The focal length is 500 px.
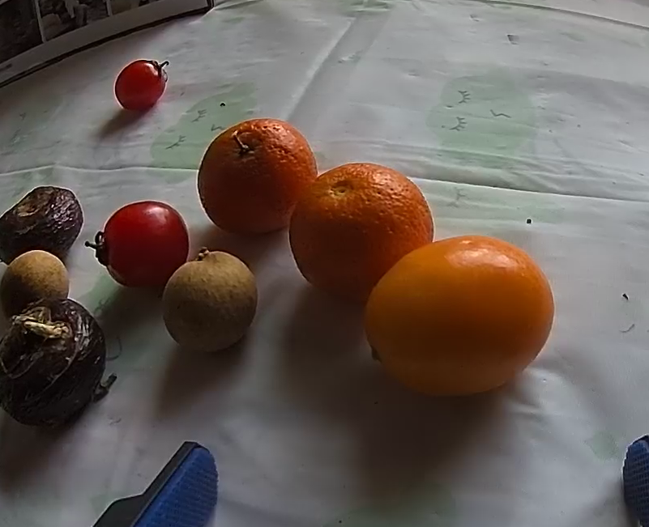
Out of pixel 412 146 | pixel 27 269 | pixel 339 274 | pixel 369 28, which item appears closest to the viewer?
pixel 339 274

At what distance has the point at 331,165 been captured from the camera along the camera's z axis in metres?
0.19

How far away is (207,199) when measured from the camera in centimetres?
15.7

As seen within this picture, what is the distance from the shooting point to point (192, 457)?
105 mm

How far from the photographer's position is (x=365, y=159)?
0.605ft

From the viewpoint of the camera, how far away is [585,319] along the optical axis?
4.87 inches

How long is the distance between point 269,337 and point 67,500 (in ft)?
0.26

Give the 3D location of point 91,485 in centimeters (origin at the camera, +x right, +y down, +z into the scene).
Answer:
(-6.8, 5.9, 11.8)

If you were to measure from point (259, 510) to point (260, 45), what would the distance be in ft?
0.82

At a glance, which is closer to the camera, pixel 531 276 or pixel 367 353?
pixel 531 276

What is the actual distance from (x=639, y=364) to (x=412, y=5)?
26.1cm

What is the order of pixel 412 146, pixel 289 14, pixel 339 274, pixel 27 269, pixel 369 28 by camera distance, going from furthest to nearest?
pixel 289 14, pixel 369 28, pixel 412 146, pixel 27 269, pixel 339 274

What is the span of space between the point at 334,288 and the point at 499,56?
0.17 meters

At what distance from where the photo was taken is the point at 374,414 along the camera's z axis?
119mm

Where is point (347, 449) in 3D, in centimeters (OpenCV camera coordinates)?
(0.4, 4.5, 11.4)

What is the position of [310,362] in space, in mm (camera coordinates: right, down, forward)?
(-4, 26, 132)

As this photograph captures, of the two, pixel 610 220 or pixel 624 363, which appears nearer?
pixel 624 363

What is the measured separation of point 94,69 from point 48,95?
3.8 centimetres

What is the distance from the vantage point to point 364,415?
11.9 cm

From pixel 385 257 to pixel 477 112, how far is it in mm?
109

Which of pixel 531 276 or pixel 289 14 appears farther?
pixel 289 14

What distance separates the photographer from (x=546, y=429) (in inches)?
4.18

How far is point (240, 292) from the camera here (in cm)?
13.1
